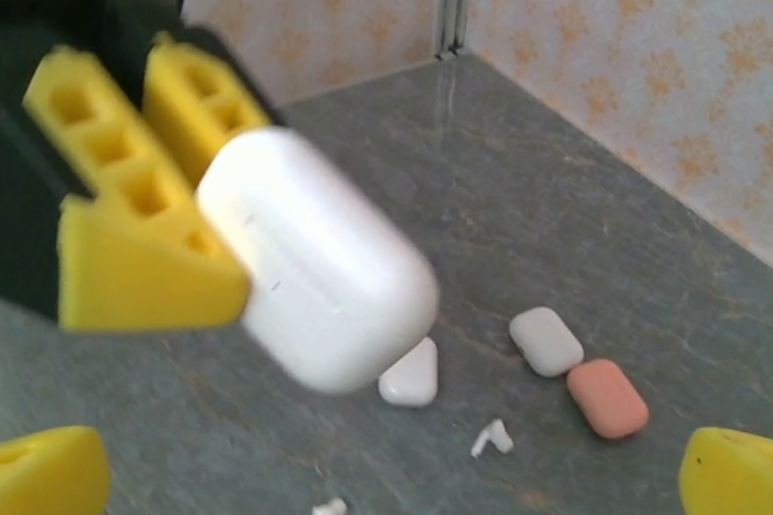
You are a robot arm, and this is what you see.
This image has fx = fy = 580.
What width must the gripper clear to close on the white charging case? I need it in mm. 39 millimetres
Need the white charging case's length. I need it in mm. 57 millimetres
How far does the camera sit from the white charging case? I need it in mm. 117 millimetres
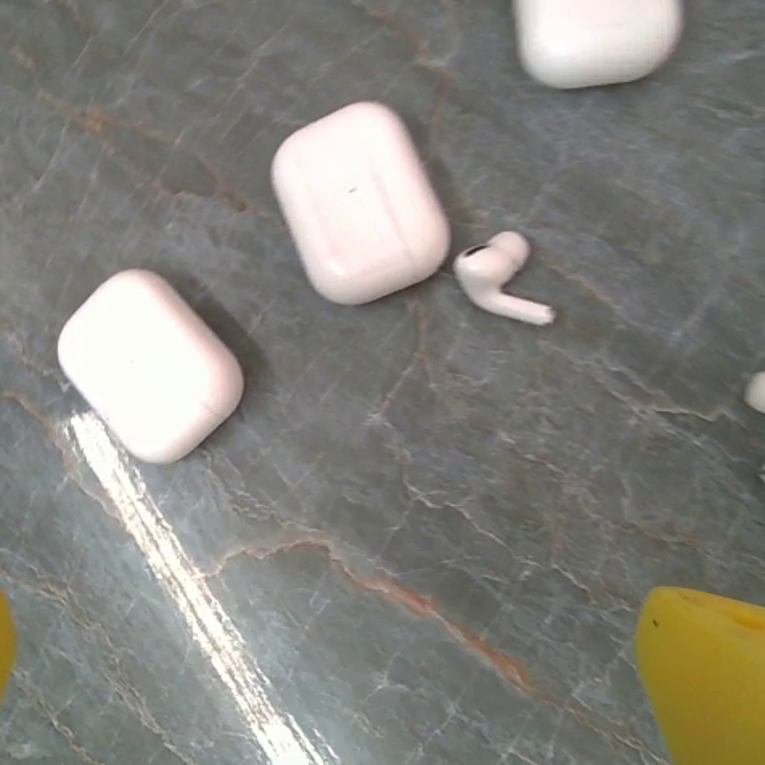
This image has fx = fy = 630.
How far does the camera sit from the white charging case at (364, 212)? I need it in mm. 187 millimetres
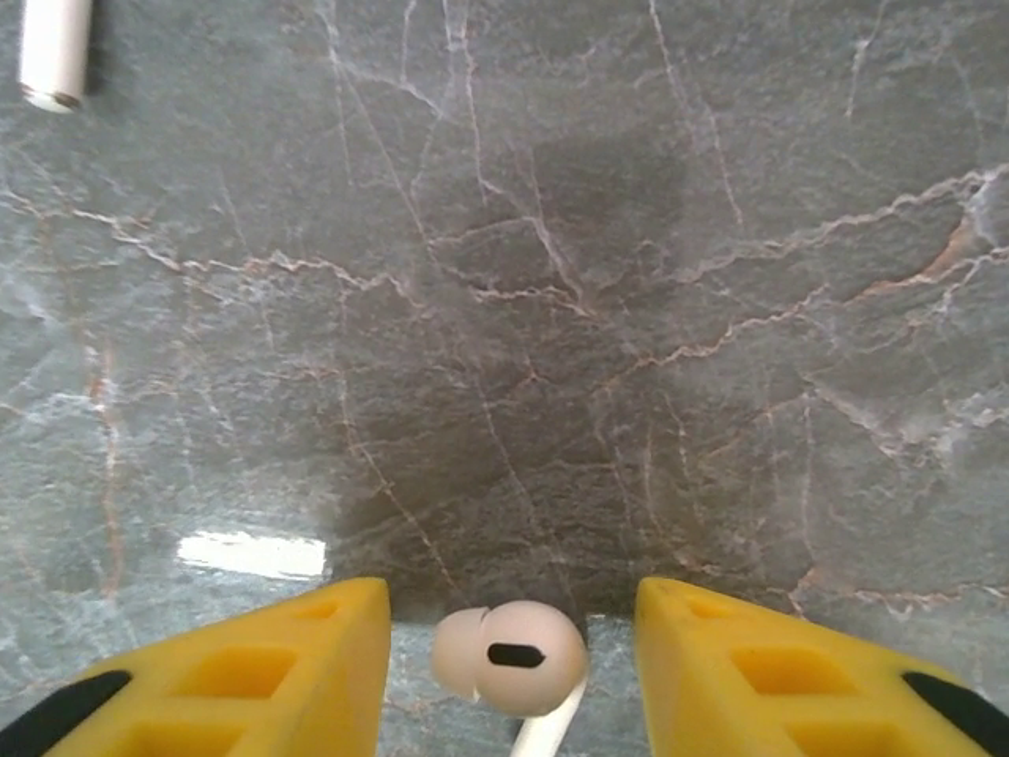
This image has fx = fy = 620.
How far does the camera sit from the earbud at (516, 655)? I need it in mm. 82 millimetres
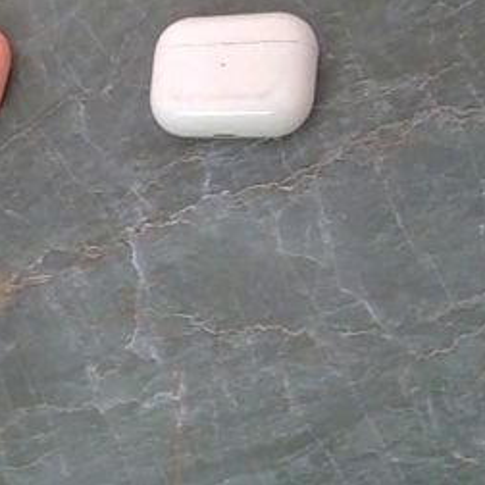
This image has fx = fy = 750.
How far does the camera sit from the small white case at (235, 74)? I need it in mm. 261 millimetres
